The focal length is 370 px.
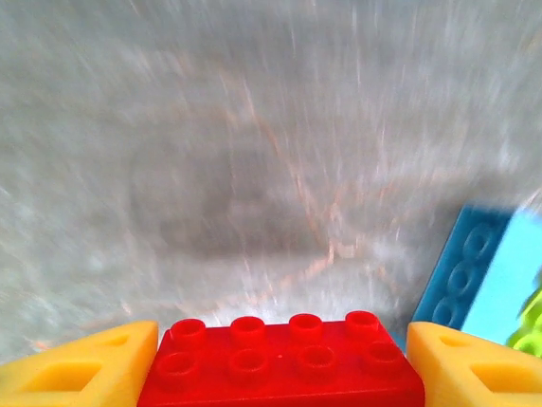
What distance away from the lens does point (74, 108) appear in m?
0.145

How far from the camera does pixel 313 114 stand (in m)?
0.154

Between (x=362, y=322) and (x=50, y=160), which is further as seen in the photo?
(x=50, y=160)

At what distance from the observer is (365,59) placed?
0.154m

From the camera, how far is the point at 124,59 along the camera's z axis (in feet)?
0.475

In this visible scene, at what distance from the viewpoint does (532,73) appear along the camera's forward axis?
0.533 ft

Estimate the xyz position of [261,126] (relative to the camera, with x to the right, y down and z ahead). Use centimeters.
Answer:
(-0.4, -3.1, 15.2)

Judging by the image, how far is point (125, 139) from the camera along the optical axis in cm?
14.7

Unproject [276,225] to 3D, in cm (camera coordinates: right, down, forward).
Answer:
(0.2, 0.9, 15.6)

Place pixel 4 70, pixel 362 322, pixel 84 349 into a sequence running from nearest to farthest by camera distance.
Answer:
pixel 84 349 → pixel 362 322 → pixel 4 70

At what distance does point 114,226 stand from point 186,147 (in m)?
0.043

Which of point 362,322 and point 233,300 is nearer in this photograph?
point 362,322

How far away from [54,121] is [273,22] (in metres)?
0.094

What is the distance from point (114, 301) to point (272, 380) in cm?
9.7

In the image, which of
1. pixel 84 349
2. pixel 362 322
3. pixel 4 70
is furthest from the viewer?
pixel 4 70

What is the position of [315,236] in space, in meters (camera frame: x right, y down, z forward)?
(0.019, 0.014, 0.158)

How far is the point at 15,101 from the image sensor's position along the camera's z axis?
142 millimetres

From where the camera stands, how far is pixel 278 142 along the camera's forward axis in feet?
0.504

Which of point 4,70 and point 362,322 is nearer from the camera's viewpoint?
point 362,322

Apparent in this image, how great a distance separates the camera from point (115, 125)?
0.147m

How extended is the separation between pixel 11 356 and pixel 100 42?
129 millimetres

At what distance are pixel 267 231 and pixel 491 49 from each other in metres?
0.126

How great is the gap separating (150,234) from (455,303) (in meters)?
0.125
